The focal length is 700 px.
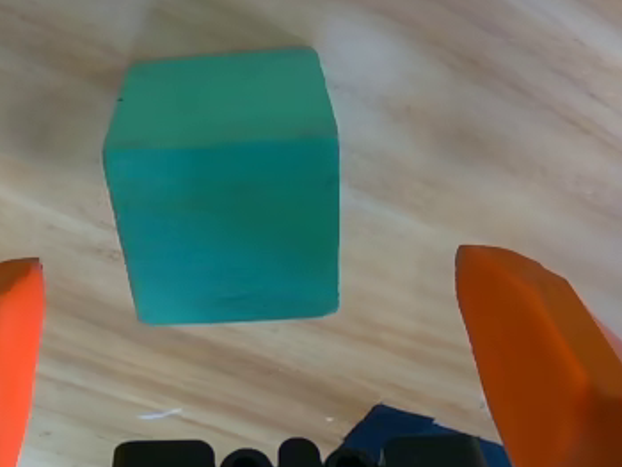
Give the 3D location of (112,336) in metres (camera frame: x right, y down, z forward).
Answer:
(-0.057, 0.030, 0.195)

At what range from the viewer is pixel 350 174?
0.557 ft

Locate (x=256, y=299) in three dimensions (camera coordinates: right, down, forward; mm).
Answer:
(-11, 13, 136)

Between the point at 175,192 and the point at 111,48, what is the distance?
0.148 ft

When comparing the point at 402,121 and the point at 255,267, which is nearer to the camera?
the point at 255,267

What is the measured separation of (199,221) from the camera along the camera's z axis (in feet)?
0.407

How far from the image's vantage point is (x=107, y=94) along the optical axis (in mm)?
151

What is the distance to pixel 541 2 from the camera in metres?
0.150

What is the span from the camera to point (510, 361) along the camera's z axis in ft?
0.406

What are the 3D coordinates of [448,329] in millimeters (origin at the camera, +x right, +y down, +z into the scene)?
(38, 27, 203)

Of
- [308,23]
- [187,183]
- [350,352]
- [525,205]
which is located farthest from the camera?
[350,352]

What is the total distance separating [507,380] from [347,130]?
0.067 m

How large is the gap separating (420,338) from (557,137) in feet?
0.222

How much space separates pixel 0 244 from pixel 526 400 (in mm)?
129

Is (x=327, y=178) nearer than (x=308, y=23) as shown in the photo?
Yes

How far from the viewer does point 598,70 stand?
6.29 inches

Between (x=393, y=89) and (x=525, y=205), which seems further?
(x=525, y=205)

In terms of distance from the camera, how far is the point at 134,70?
0.476 feet

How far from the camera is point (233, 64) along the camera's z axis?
14.4 centimetres

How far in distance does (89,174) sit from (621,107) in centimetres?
12.2

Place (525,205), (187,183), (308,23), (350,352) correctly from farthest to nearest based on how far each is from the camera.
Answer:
(350,352) > (525,205) > (308,23) > (187,183)

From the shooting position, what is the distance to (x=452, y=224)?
0.595 ft

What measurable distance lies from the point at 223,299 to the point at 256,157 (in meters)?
0.032
